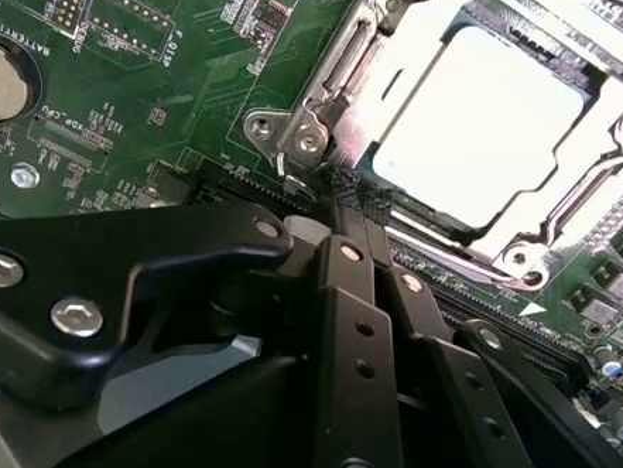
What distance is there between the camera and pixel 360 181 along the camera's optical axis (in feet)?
0.501

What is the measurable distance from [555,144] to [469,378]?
0.258ft

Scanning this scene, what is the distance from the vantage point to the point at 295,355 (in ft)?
0.292

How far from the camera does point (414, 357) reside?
0.100 m

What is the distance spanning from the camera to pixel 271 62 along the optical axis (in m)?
0.143

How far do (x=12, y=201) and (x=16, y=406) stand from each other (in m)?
0.113

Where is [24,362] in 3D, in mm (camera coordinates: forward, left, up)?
(66, 34, -15)

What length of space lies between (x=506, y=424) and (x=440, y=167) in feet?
0.256

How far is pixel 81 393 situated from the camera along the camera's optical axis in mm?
69

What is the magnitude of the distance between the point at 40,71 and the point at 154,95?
1.18 inches

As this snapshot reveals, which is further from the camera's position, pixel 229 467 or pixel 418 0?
pixel 418 0

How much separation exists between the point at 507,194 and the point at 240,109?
0.245 ft

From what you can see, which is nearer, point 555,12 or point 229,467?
point 229,467

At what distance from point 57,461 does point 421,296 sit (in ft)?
0.256

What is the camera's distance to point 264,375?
8.2 centimetres

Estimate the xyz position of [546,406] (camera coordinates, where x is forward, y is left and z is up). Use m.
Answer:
(0.100, -0.042, -0.031)

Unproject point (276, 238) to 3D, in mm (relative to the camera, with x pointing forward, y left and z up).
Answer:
(112, 7, -1)

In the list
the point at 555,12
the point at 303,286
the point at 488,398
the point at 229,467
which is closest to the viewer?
the point at 229,467

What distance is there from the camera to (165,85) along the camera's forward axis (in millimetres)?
146

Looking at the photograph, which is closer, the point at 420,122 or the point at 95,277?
the point at 95,277

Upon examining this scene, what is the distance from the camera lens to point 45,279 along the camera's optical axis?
0.074 meters

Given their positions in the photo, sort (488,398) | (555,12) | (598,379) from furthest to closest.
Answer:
(598,379)
(555,12)
(488,398)

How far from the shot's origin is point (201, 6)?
0.448 feet
